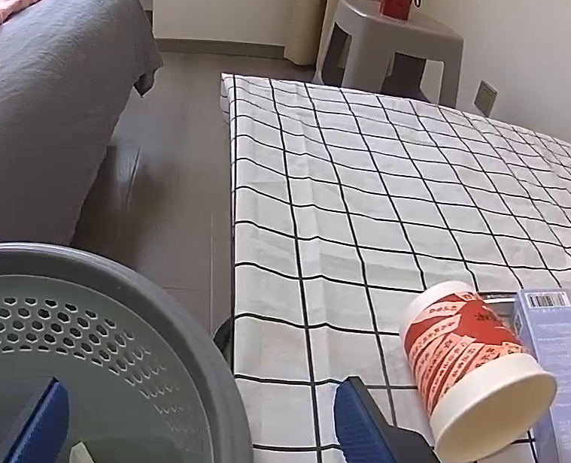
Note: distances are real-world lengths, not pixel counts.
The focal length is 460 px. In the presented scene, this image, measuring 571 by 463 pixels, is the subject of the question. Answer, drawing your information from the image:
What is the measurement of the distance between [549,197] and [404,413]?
0.37 meters

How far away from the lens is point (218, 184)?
118.8 cm

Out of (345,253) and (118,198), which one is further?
(118,198)

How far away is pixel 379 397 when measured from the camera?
238 millimetres

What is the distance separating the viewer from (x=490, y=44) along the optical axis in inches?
48.89

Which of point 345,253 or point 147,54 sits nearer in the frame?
point 345,253

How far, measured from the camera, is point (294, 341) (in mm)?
255

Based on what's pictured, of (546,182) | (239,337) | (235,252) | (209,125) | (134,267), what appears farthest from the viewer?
(209,125)

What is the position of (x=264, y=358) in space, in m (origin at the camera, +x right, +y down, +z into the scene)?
(-0.010, 0.068, 0.241)

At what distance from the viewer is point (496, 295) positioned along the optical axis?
12.18 inches

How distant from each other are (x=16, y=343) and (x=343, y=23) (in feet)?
3.45

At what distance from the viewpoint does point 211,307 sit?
2.854 feet

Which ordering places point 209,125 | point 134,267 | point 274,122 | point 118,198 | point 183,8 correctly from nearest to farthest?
point 274,122, point 134,267, point 118,198, point 209,125, point 183,8

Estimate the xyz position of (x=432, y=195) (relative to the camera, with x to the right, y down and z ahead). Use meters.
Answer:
(0.137, -0.035, 0.417)

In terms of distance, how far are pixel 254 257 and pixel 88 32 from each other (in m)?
0.61

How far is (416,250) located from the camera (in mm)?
344

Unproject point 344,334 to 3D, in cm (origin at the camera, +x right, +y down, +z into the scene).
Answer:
(3.5, 6.0, 26.6)

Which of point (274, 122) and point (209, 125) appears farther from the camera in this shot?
point (209, 125)

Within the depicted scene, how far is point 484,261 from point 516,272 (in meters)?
0.03

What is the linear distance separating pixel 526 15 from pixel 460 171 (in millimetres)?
941

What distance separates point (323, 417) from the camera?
0.723 feet

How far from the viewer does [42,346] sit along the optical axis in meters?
0.28

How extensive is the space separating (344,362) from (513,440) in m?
0.11
